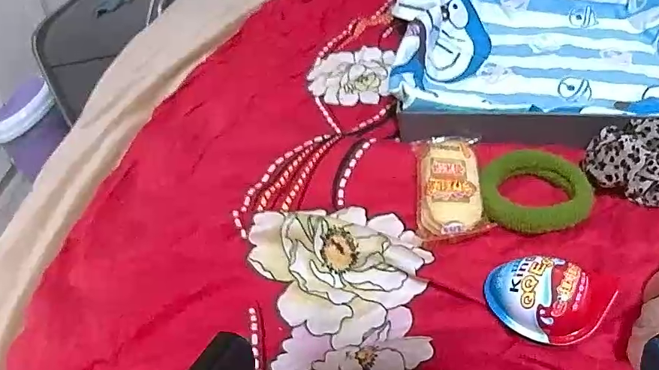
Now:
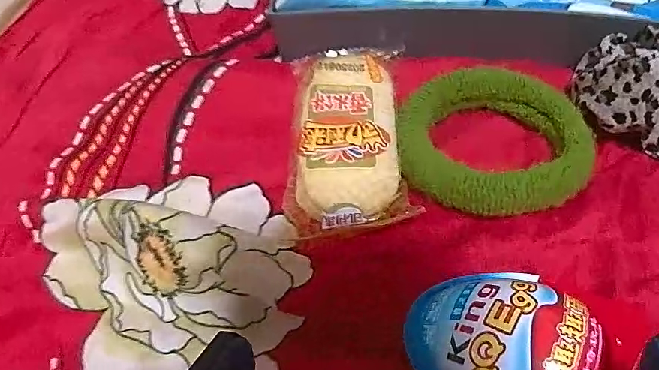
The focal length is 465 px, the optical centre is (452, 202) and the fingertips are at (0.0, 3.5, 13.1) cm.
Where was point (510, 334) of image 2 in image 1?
[541, 275]
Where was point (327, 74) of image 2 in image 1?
[438, 152]
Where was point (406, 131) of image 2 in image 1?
[484, 185]
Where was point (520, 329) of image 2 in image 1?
[546, 273]
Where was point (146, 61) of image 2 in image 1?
[310, 134]
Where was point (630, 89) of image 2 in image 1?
[613, 160]
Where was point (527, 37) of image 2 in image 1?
[556, 130]
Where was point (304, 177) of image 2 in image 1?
[429, 207]
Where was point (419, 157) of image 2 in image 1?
[492, 199]
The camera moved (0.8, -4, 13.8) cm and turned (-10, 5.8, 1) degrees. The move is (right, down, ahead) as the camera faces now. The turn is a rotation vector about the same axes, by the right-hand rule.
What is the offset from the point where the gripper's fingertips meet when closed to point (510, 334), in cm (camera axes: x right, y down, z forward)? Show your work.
In image 1: (541, 275)
Lens distortion: small
With the camera's turn undone = (541, 275) rotated by (10, -5.8, -1) degrees = (493, 192)
Parallax in y = 192 - 334 = -142 px
Pixels from centre = 192 - 202 = -10 px
Depth = (focal length · move down - pixels from centre · move ahead) / parallax = (465 · (-4) - (-10) · 13.8) / (-142) = (-1860 - (-138)) / (-142) = -1722 / (-142) = 12.1 cm
Right of the camera ≈ 1.6 cm
Down from the camera ≈ 3.6 cm
From the fingertips = (right, down, depth) - fingertips = (1.6, 3.6, 12.1) - (0.0, 3.5, 13.1) = (1.6, 0.1, -1.0) cm
If I closed now, would that point be between the fingertips? yes
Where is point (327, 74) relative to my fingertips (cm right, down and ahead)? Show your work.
In image 1: (438, 152)
Lens distortion: too large to triangulate
Depth by eye ≈ 18.5 cm
Right of the camera ≈ -5.2 cm
Down from the camera ≈ -5.3 cm
From the fingertips = (right, down, depth) - fingertips = (-5.2, -5.3, 18.5) - (0.0, 3.5, 13.1) = (-5.2, -8.8, 5.4) cm
If I closed now, would that point be between the fingertips? no
